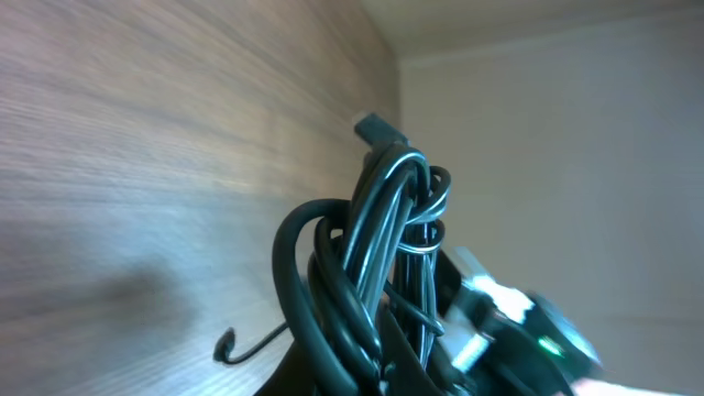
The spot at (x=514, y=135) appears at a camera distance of 0.843 m.
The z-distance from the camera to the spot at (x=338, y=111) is 0.579 m.
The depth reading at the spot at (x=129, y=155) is 0.251 m.
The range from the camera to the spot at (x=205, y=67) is 0.319 m.
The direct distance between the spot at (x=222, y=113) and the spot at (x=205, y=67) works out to 0.043 m.
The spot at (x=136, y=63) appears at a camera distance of 0.258 m.
